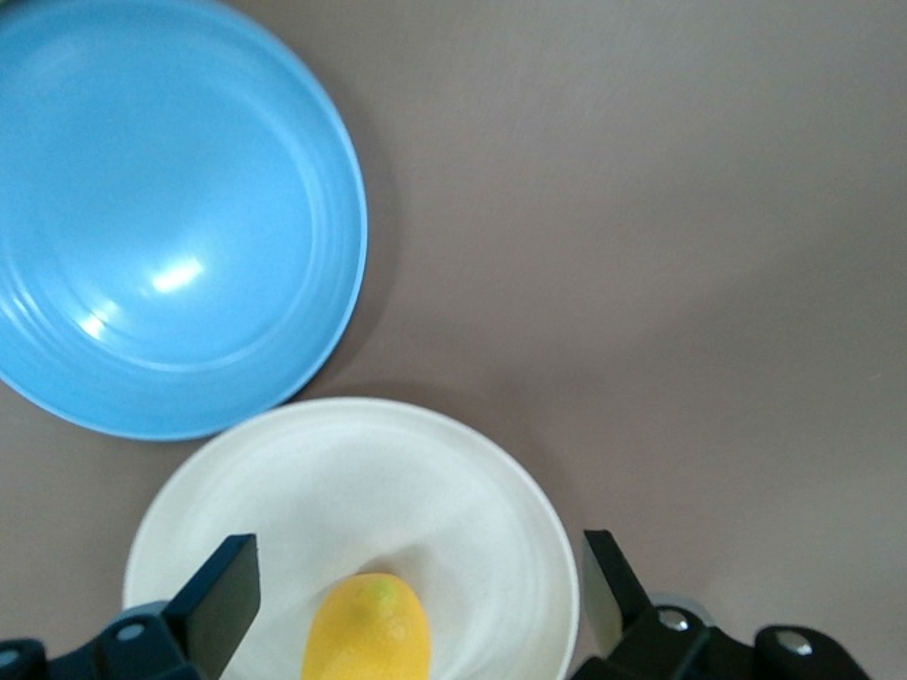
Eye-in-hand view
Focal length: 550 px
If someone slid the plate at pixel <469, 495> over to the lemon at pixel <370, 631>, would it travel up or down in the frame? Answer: down
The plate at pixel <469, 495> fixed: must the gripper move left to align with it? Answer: no
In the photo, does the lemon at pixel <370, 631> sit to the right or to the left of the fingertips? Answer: left
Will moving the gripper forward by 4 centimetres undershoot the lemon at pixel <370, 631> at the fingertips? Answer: yes
